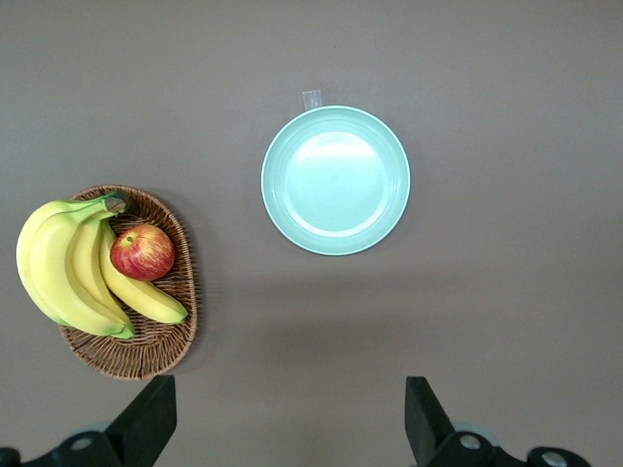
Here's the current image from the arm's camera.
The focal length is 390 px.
<question>Give the depth of pixel <19, 65> relative to the camera.</question>
<answer>About 0.551 m.</answer>
<question>Depth check: is pixel <579, 289> in front of pixel <43, 234> from the camera's point of view?</question>
<answer>No.</answer>
<question>distance camera pixel <397, 247></question>
<answer>About 0.548 m.</answer>
<question>How far does the camera sit from pixel <405, 345>?</question>
<answer>About 0.562 m.</answer>
<question>Are the camera and pixel <30, 11> separated by more than 0.3 m?</question>
<answer>Yes.</answer>
